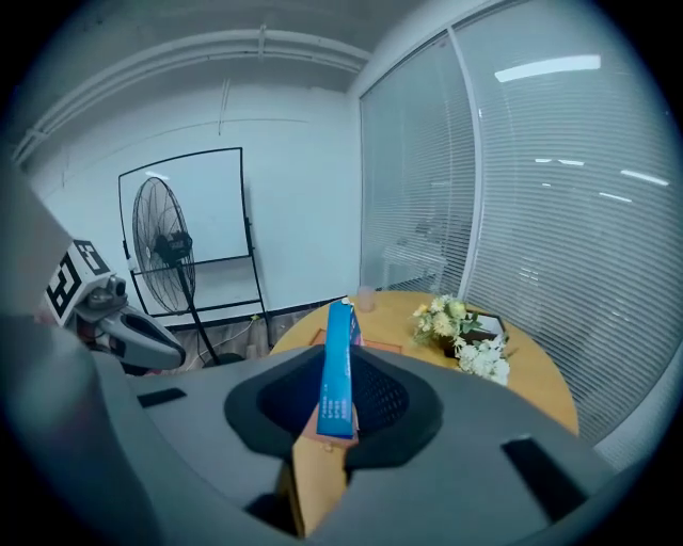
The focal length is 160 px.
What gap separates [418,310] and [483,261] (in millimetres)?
548

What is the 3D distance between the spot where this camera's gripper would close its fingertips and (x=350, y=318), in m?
0.025

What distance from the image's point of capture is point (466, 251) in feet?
2.443

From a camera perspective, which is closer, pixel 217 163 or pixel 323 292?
pixel 217 163

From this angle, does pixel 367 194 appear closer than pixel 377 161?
No

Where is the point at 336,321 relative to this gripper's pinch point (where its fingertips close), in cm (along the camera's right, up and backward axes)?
(0.4, 1.4, -0.9)

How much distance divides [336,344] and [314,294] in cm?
200.1

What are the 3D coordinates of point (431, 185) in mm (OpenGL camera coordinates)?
(577, 532, -874)

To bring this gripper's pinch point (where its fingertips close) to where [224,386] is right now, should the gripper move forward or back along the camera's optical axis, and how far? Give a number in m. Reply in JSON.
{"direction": "back", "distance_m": 0.057}

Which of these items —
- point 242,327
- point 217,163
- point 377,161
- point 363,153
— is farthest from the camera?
point 242,327

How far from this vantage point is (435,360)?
42.1 centimetres

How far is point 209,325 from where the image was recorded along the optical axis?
1632 millimetres

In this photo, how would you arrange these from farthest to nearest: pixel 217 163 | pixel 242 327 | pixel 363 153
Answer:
pixel 242 327
pixel 363 153
pixel 217 163

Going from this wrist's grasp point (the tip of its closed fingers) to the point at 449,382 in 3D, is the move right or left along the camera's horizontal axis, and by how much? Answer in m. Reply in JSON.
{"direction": "right", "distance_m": 0.055}

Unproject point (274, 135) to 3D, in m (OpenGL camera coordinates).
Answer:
(-0.676, 1.382, -1.326)

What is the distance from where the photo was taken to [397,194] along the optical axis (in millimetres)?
1169

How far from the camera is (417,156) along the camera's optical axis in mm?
909

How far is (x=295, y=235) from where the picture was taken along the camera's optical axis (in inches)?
68.28

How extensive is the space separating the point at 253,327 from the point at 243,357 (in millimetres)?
456

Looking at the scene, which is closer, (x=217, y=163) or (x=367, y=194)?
(x=217, y=163)

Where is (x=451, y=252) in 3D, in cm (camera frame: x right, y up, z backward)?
(65.4, 10.0, -83.5)

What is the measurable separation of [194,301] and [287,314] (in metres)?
1.137

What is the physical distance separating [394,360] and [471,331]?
482 millimetres

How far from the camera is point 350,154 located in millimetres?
1658

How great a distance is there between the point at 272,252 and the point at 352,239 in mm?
947

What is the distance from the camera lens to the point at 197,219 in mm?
1066

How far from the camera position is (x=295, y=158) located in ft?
4.844
